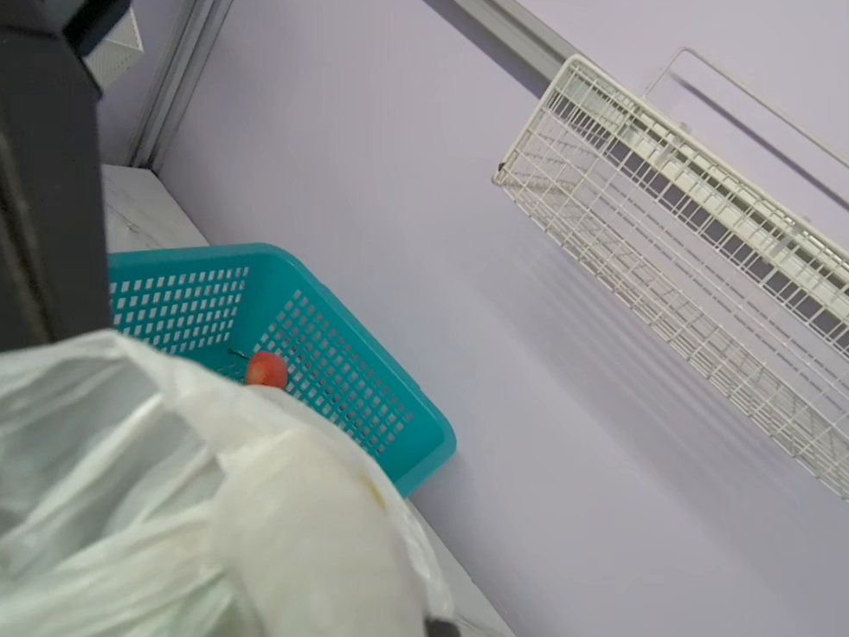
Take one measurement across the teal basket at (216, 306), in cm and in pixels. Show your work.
True span ≈ 29.6 cm
Edge pixels: (134, 251), (454, 437)
Span in pixels = √((454 − 134)² + (437 − 251)²) = 370 px
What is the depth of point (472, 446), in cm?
57.6
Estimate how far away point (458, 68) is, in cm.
55.4
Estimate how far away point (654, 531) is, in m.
0.492
